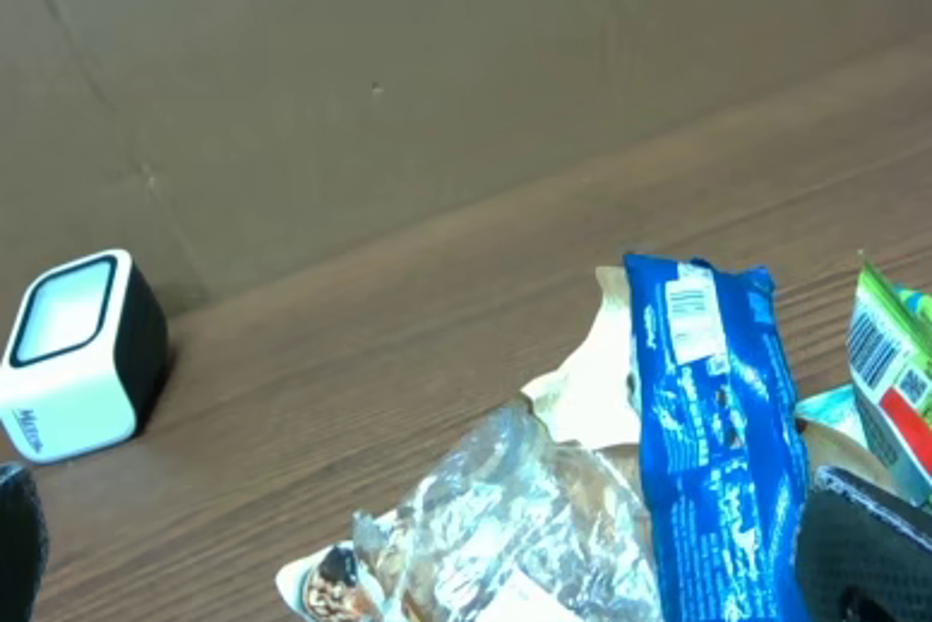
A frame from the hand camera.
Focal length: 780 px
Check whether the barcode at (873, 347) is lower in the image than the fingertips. No.
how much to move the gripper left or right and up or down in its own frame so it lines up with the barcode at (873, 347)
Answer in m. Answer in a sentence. Move the gripper 0.156 metres to the right and 0.078 metres down.
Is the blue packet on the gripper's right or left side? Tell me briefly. The blue packet is positioned to the gripper's right.
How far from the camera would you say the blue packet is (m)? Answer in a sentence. Seen from the camera, the blue packet lies at a depth of 0.242 metres.
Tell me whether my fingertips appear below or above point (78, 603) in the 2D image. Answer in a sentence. The fingertips appear above point (78, 603) in the 2D image.
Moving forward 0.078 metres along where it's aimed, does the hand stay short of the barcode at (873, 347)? yes
